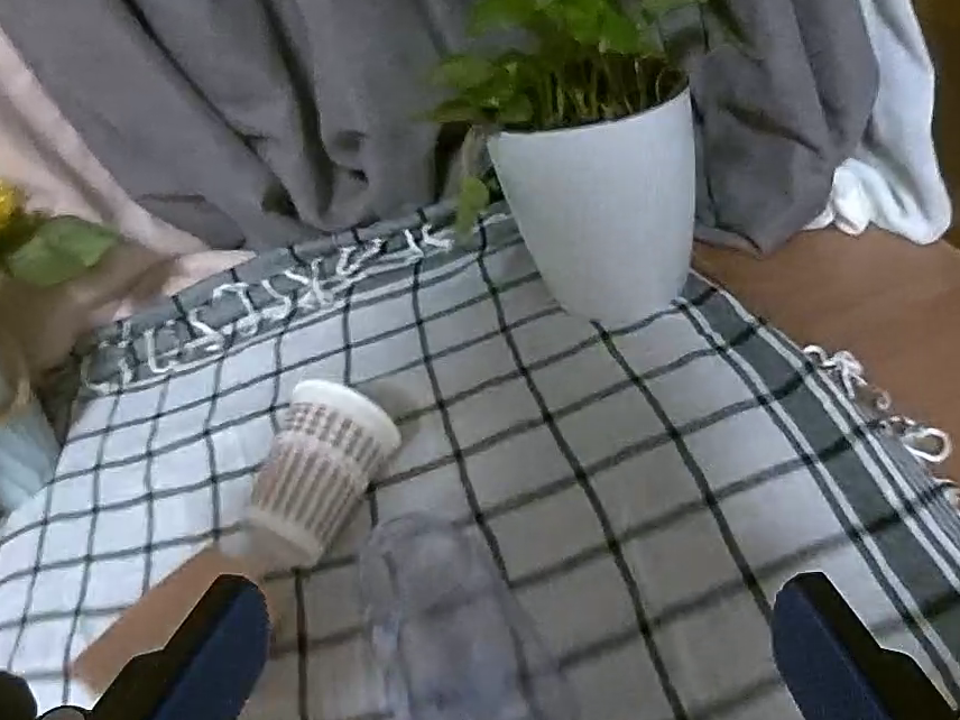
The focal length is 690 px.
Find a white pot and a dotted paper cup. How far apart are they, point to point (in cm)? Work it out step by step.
White pot: pixel (606, 195), depth ≈ 40.8 cm
Dotted paper cup: pixel (331, 443), depth ≈ 37.5 cm
Gap across the image ≈ 21.7 cm
Depth gap = 40.8 − 37.5 = 3.3 cm
Distance = √(gap across the image² + depth gap²) = √(21.7² + 3.3²) = 21.9 cm
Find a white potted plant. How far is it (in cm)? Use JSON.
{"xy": [587, 119], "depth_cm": 41.3}
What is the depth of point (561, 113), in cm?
40.9
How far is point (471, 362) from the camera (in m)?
0.49
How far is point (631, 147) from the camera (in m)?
0.39
